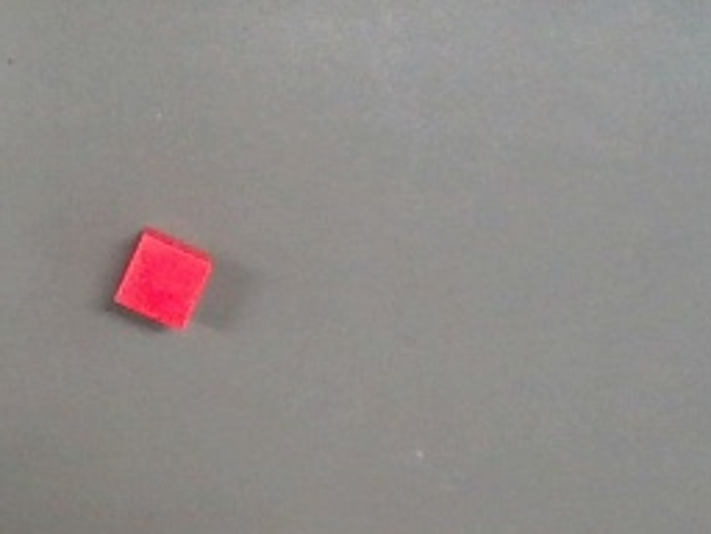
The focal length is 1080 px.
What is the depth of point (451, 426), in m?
0.572
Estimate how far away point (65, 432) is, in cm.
56.3
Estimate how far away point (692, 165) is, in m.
0.548
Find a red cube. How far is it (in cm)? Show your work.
Location: (168, 273)
Edge pixels: (147, 319), (181, 242)
Size in pixels = sqrt((181 - 147)^2 + (319 - 242)^2) = 84 px
Real size: about 4.0 cm
Depth = focal length * real size / size in pixels = 1080 * 4.0 / 84 = 51.4 cm
